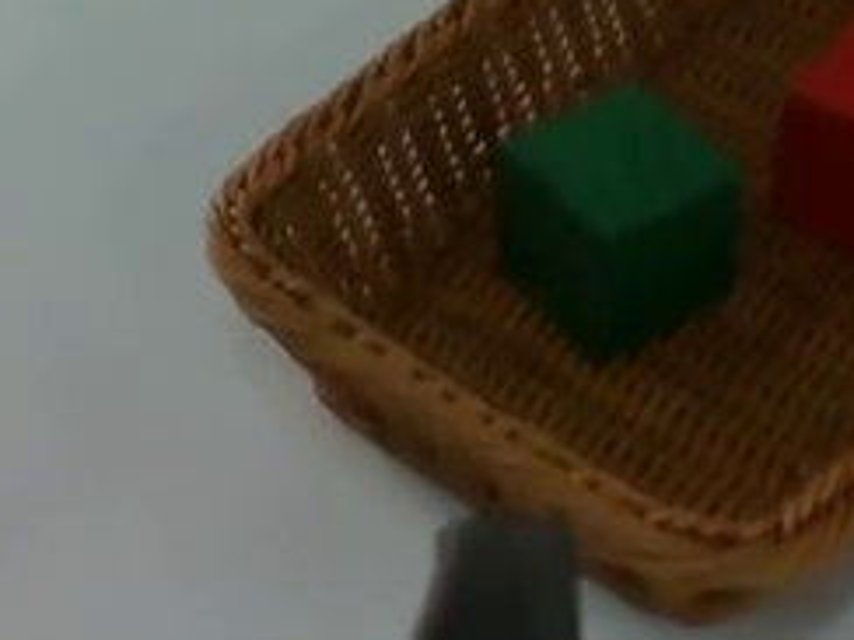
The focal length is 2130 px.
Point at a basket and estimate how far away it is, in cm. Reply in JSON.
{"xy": [719, 459], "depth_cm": 57.1}
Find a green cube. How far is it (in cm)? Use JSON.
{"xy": [617, 204], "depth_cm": 57.2}
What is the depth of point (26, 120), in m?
0.694
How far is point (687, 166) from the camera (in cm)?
58.3
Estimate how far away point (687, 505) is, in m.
0.562
